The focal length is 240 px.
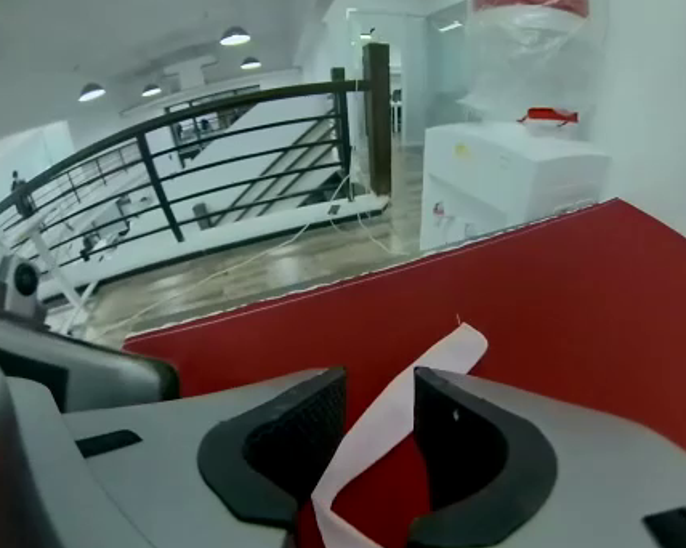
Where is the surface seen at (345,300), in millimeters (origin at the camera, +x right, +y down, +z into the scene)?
(2, 22, 200)

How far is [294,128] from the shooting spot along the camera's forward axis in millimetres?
1624

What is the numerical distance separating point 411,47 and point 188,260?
12.875 ft

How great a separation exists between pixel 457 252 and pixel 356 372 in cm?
15.6

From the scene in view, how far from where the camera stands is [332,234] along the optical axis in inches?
65.74

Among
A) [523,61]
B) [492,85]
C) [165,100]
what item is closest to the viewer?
[523,61]

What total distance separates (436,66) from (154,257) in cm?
421.5

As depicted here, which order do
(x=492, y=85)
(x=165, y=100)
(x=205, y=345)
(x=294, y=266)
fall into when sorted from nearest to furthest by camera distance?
(x=205, y=345) < (x=492, y=85) < (x=294, y=266) < (x=165, y=100)

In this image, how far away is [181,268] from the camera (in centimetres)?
158.4

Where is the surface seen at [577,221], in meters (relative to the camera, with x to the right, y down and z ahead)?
(0.329, -0.068, 0.244)

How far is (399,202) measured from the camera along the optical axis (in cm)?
193.4

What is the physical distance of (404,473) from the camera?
0.103 meters

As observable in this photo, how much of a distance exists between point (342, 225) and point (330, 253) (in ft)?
1.066

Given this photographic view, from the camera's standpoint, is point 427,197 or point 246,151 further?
point 246,151

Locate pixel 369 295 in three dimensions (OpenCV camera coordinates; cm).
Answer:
(2.2, 1.8, 20.1)

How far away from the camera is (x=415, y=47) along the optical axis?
257.5cm

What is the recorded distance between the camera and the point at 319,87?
1271 millimetres

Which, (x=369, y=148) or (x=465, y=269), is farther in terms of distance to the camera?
(x=369, y=148)

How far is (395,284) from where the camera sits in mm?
206

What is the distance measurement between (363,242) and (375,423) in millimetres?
1489

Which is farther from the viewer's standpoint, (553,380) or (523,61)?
(523,61)

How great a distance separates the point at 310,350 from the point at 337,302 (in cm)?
4.7

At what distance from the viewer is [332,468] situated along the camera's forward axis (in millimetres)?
102
